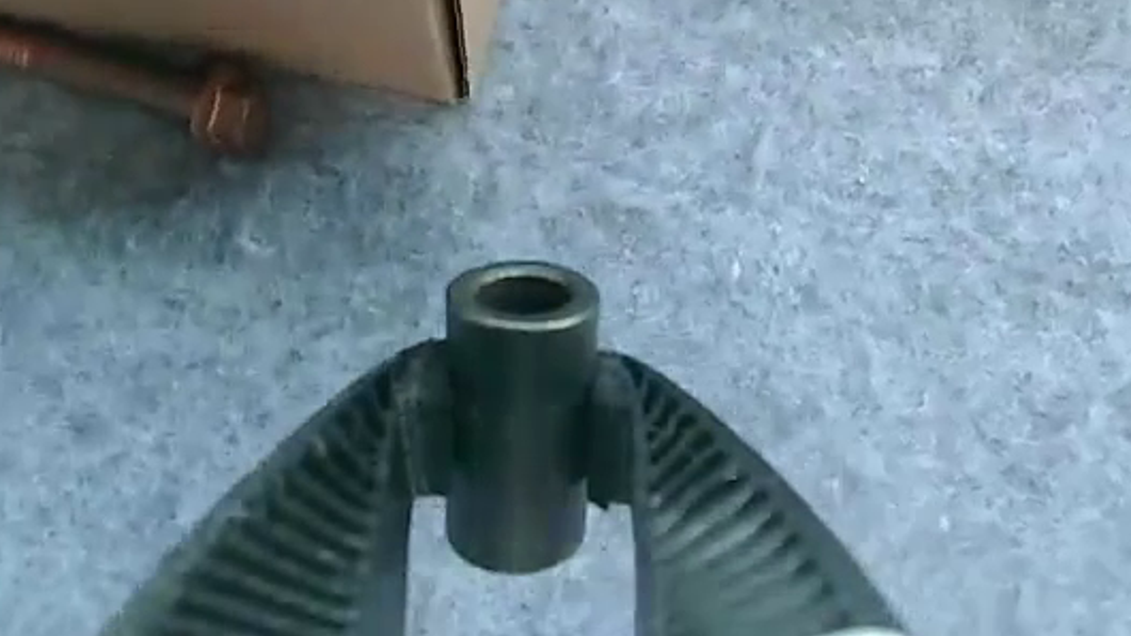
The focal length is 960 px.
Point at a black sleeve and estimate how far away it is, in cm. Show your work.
Position in the image: (515, 425)
Endpoints: (521, 261), (521, 573)
Apparent span = 573 - 261 = 312 px
True span ≈ 4.0 cm
Depth = focal length × true span / apparent span = 960 × 4.0 / 312 = 12.3 cm
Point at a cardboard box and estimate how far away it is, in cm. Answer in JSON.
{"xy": [212, 11], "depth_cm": 17.0}
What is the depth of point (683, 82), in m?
0.204
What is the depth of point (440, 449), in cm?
11.8
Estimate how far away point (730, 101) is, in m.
0.204
